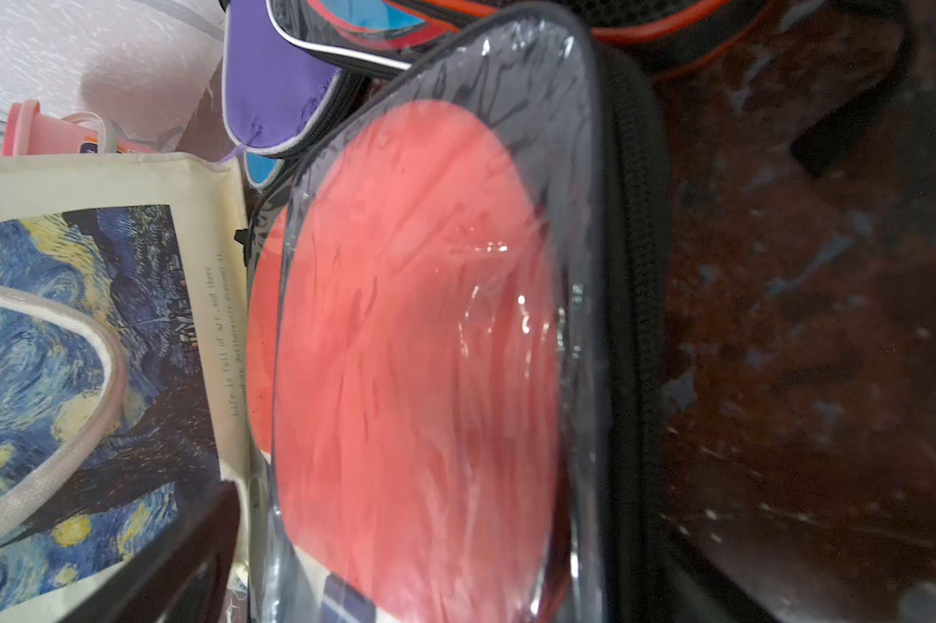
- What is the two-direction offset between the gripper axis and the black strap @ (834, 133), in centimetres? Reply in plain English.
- The alignment correction needed for the black strap @ (834, 133) in the gripper frame is 10.3cm right and 7.3cm up.
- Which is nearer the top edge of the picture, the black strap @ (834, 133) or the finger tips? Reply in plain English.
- The black strap @ (834, 133) is nearer the top of the picture than the finger tips.
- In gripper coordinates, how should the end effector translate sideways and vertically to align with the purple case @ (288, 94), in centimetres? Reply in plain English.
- Aligning the claw with the purple case @ (288, 94) in the gripper's frame takes 8.0cm left and 7.1cm up.
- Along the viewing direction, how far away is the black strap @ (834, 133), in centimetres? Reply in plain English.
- Close to 9.7cm.
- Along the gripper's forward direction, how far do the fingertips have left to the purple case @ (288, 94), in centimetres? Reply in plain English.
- Looks like 19.8cm.
